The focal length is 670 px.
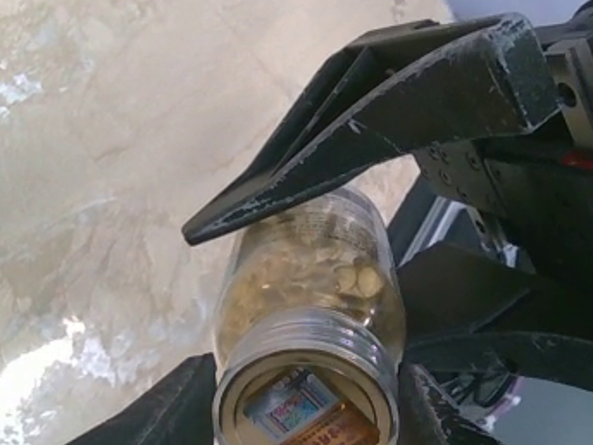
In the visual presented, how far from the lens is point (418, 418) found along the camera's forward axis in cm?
10.4

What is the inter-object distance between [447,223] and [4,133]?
1.125 feet

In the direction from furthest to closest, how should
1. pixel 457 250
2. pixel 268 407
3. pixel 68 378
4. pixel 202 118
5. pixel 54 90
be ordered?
pixel 202 118
pixel 54 90
pixel 68 378
pixel 457 250
pixel 268 407

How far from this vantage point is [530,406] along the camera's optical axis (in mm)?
574

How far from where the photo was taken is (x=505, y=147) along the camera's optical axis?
178 millimetres

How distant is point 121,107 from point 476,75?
272 mm

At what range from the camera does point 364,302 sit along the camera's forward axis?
6.39 inches

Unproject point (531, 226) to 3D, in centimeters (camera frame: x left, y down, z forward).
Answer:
(-6.5, 0.1, 18.1)

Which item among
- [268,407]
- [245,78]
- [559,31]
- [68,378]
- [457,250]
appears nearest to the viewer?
[268,407]

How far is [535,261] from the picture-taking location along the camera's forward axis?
0.624 ft

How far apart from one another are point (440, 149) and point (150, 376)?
0.216 metres

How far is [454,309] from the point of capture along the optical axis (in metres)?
0.199

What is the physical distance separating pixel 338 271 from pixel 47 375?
0.688 feet

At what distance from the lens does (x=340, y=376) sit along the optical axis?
0.135 m

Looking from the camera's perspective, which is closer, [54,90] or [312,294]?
[312,294]

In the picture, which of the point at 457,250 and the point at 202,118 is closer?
the point at 457,250

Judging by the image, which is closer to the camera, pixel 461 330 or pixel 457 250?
pixel 461 330

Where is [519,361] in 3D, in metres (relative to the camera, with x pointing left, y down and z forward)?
(-0.062, 0.039, 0.181)

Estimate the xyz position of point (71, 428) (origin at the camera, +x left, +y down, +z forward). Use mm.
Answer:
(107, 99, 323)

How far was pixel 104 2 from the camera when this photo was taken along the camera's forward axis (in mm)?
375

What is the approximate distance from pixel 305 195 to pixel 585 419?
572 mm

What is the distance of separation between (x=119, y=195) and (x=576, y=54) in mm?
270

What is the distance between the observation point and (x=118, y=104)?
370 millimetres
